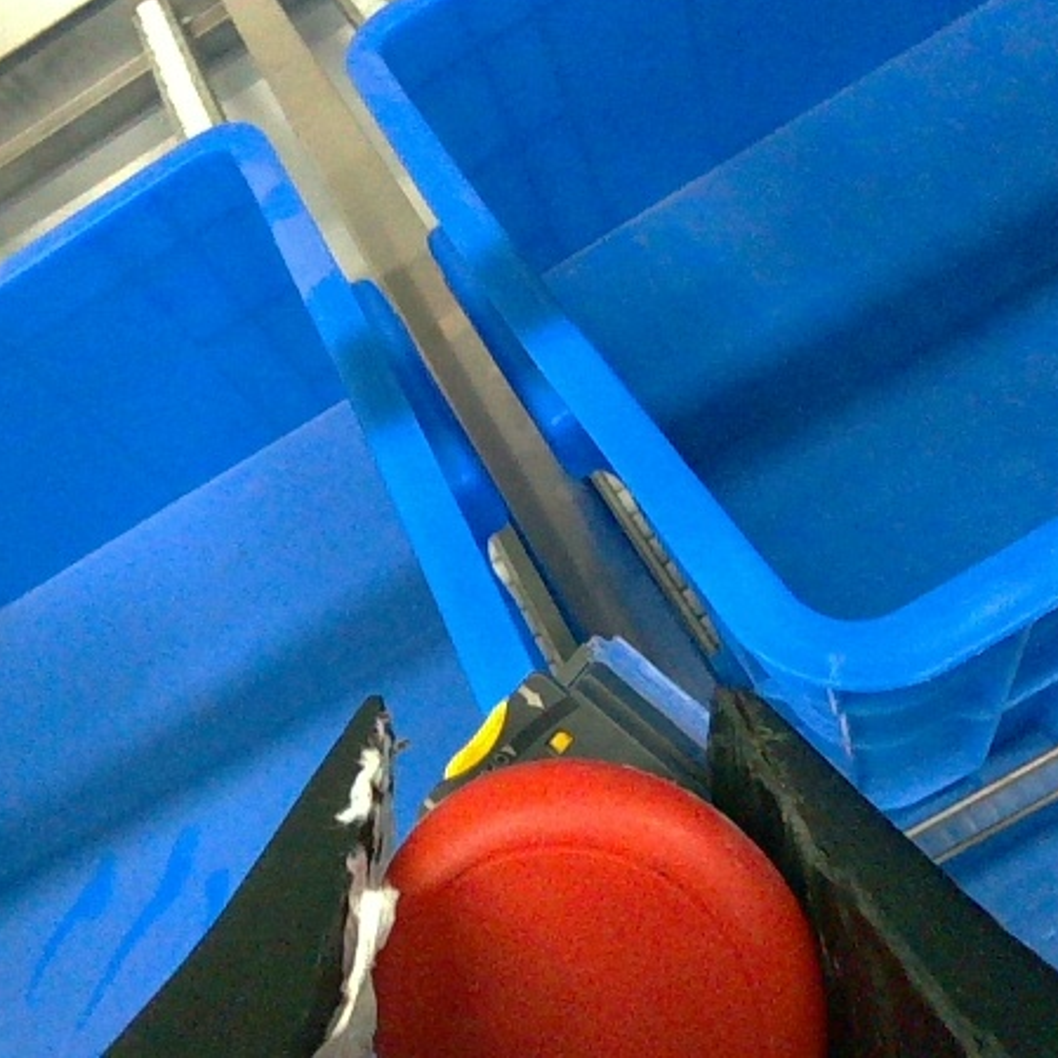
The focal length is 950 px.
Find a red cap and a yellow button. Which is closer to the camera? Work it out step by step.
Red cap: at (585, 915), depth ≈ 7.3 cm
Yellow button: at (486, 738), depth ≈ 10.2 cm
Comparison: 7.3 < 10.2
Answer: red cap
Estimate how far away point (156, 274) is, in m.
0.403
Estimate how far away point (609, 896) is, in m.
0.073
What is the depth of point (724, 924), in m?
0.072
